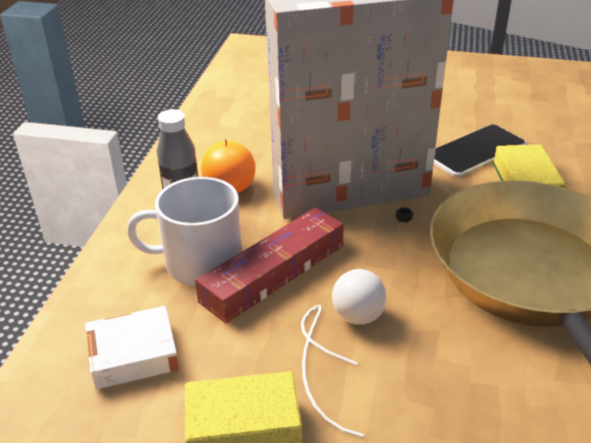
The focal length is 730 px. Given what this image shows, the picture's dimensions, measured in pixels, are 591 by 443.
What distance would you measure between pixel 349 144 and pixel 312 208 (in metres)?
0.10

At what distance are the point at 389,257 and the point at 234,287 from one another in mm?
203

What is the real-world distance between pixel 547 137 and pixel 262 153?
430mm

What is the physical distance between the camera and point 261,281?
31.36 inches

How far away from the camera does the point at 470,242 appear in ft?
2.90

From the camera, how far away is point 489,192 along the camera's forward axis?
914 mm

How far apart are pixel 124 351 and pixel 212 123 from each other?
50.0cm

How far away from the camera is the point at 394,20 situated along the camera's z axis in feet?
2.65

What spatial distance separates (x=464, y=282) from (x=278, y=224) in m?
0.26

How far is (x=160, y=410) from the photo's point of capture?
0.69 metres

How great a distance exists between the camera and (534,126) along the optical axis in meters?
1.11

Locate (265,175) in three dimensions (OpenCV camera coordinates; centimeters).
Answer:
(-4.1, -6.4, 101.5)

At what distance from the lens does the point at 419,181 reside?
95.2cm

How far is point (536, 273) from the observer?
2.746 feet

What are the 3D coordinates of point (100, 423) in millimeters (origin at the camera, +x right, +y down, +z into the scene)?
(-184, 191, 684)

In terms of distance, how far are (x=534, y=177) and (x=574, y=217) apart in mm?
81

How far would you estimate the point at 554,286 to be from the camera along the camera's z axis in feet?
2.69

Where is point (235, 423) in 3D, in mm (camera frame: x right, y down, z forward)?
(-53, 177, 632)
